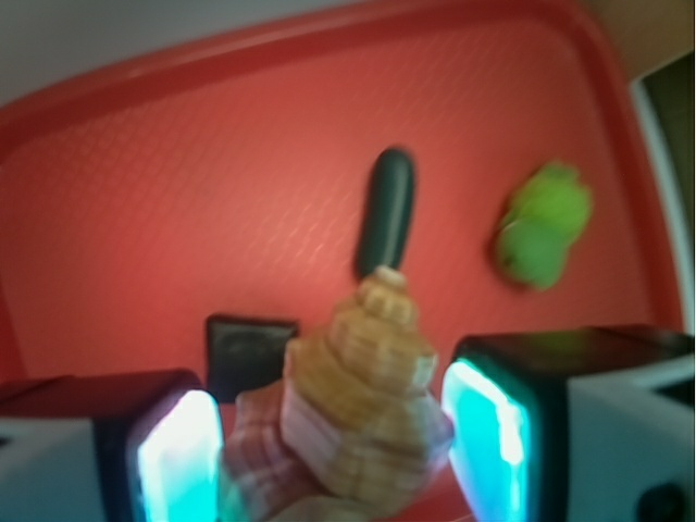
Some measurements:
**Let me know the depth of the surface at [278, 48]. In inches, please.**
8 inches

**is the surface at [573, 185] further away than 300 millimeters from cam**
No

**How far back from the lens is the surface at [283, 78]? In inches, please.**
8 inches

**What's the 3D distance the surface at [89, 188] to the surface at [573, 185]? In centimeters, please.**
26 centimeters

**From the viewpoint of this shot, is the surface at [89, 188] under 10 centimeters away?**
No

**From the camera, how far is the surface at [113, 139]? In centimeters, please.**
19 centimeters

